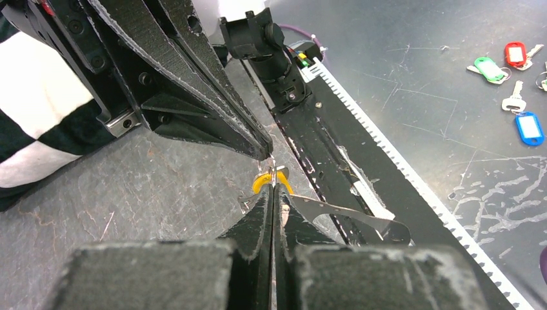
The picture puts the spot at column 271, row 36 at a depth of 17.4 inches.
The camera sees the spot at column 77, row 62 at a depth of 5.7 inches.
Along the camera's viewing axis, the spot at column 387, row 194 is 15.0 inches out.
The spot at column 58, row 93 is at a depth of 20.4 inches.
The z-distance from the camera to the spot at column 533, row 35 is 16.1 inches.
